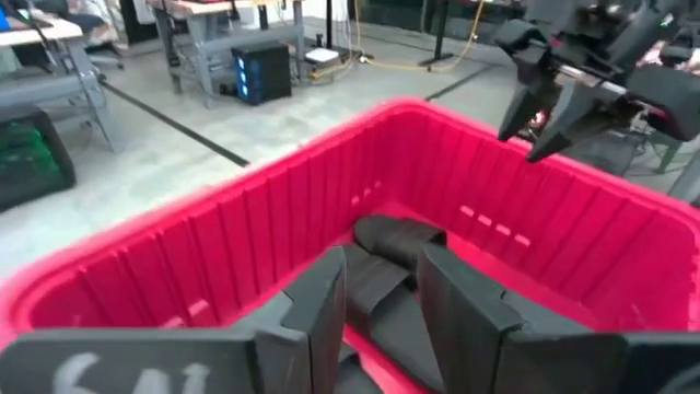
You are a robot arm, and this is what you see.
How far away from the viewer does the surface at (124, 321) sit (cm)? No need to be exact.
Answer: 32 cm
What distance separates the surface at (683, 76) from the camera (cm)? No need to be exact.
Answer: 24 cm
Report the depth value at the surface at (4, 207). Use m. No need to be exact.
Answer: 1.78 m
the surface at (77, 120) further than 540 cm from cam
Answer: no
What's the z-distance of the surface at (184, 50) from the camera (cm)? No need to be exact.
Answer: 334 cm
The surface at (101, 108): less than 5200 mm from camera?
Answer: yes
